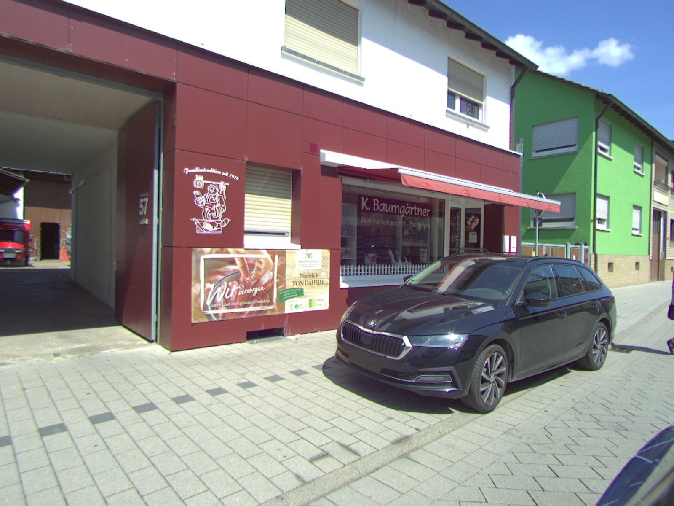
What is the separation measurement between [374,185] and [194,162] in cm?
374

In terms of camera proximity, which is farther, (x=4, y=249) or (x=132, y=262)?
(x=4, y=249)

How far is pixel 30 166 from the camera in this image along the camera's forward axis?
11472 mm

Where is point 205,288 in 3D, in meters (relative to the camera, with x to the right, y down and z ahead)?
(-1.84, 0.48, 5.74)

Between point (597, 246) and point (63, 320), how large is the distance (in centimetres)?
1770

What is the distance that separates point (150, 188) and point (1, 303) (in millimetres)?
5095

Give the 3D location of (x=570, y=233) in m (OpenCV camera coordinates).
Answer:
(9.19, -0.73, 17.18)

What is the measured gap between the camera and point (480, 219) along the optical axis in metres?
11.8

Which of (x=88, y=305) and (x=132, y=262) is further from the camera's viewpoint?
(x=88, y=305)

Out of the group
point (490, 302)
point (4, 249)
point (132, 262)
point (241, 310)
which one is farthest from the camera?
point (4, 249)

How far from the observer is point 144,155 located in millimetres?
6239

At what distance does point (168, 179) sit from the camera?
226 inches

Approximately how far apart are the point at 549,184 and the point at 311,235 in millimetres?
14332

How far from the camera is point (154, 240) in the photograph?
19.1 feet

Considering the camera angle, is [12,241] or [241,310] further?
[12,241]

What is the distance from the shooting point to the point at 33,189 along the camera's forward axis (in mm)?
21457

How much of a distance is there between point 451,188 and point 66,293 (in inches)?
364

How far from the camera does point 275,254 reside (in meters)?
6.51

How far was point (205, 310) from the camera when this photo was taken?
5739mm

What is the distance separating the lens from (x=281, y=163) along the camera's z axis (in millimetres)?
6546

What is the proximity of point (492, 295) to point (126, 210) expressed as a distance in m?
5.80

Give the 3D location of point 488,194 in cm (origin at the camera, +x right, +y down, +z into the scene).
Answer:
(283, -105, 802)

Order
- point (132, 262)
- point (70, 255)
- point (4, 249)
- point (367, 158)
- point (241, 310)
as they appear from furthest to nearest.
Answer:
point (4, 249), point (70, 255), point (367, 158), point (132, 262), point (241, 310)
